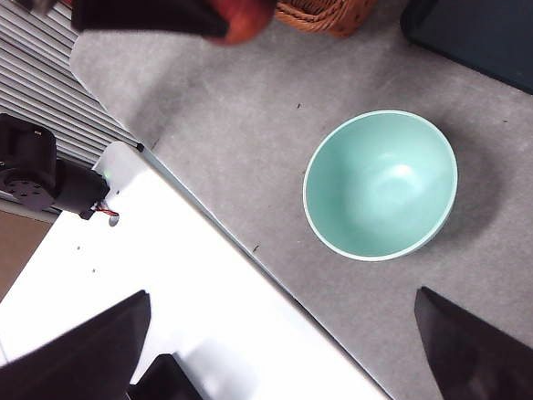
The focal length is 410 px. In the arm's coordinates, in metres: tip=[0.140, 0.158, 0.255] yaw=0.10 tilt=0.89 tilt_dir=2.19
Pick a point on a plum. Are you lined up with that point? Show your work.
Plum: at (243, 8)
Going straight down, the gripper lands at: (444, 342)
Gap right in the picture ≈ -0.036 m
Gap up in the picture ≈ 0.148 m
Picture right, in the arm's axes = (cos(yaw), sin(yaw)) = (cos(0.10), sin(0.10)) = (0.995, 0.100)
Picture up, in the arm's axes = (-sin(yaw), cos(yaw)) = (-0.100, 0.995)
Move = gap right · picture right + gap up · picture up = -0.036 · (0.995, 0.100) + 0.148 · (-0.100, 0.995) = (-0.051, 0.144) m
Target = tip + move = (0.140, 0.158) + (-0.051, 0.144) = (0.089, 0.302) m
Length of the move = √((-0.051)² + 0.144²) = 0.153 m
Lined up (within 0.02 m)? 0.153 ≥ 0.02, so no
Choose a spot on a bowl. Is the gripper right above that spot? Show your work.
Bowl: at (380, 184)
Going straight down, the gripper lands at: (444, 342)
Gap right in the picture ≈ -0.036 m
Gap up in the picture ≈ 0.133 m
Picture right, in the arm's axes = (cos(yaw), sin(yaw)) = (cos(0.10), sin(0.10)) = (0.995, 0.100)
Picture up, in the arm's axes = (-sin(yaw), cos(yaw)) = (-0.100, 0.995)
Move = gap right · picture right + gap up · picture up = -0.036 · (0.995, 0.100) + 0.133 · (-0.100, 0.995) = (-0.049, 0.129) m
Target = tip + move = (0.140, 0.158) + (-0.049, 0.129) = (0.091, 0.287) m
Length of the move = √((-0.049)² + 0.129²) = 0.138 m
Lined up (within 0.02 m)? 0.138 ≥ 0.02, so no
